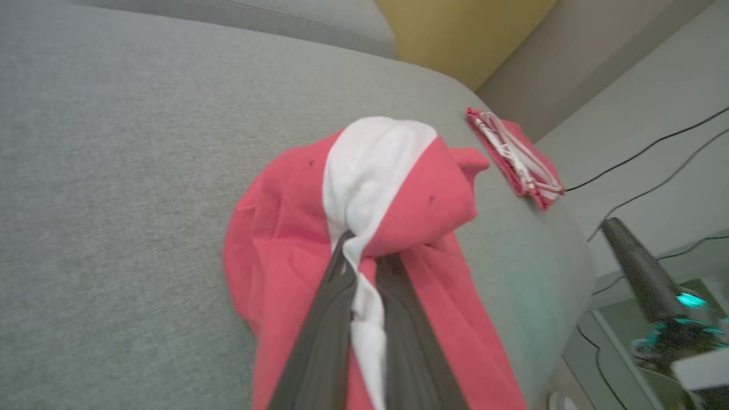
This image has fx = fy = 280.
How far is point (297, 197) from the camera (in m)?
0.101
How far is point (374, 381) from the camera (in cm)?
6.1
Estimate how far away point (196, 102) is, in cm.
20.1
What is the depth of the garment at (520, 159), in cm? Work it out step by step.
Physical size ≈ 16.2 cm
Endpoints: (489, 112), (550, 204)
Size in the image = √((550 − 489)² + (204 − 112)²) = 110 px
Distance = focal length × physical size ÷ size in the image = 280 × 16.2 ÷ 110 = 41.2 cm
